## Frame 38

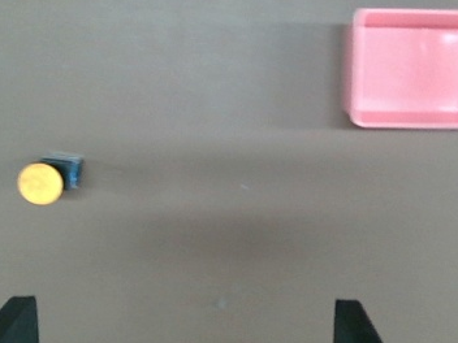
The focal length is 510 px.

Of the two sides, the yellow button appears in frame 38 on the left.
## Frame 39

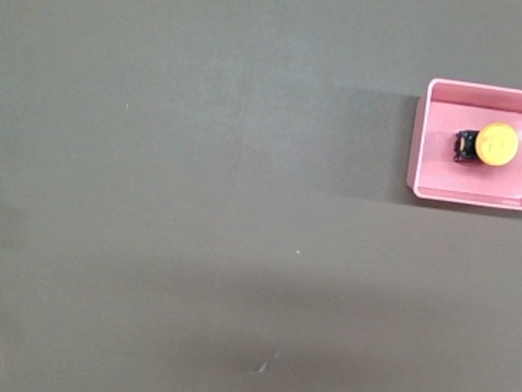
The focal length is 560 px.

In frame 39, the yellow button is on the right.
